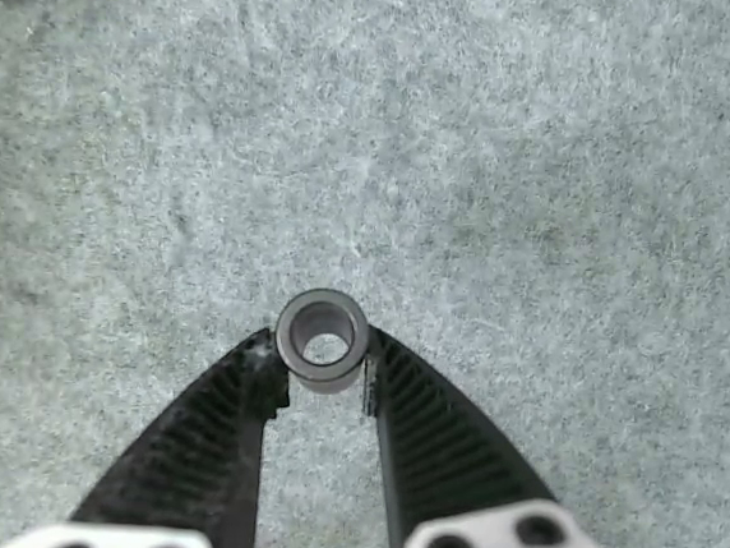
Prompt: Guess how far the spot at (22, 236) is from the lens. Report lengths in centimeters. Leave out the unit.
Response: 18.7

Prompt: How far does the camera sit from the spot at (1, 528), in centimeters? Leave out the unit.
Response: 20.5

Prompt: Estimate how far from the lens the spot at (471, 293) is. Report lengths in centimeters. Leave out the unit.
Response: 21.0

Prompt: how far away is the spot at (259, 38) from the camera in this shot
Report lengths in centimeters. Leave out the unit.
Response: 18.4

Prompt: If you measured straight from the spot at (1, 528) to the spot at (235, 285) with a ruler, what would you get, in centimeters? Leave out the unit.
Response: 12.0

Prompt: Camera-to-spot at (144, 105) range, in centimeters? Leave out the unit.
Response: 18.4

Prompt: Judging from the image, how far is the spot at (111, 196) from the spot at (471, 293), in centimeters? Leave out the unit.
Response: 12.7

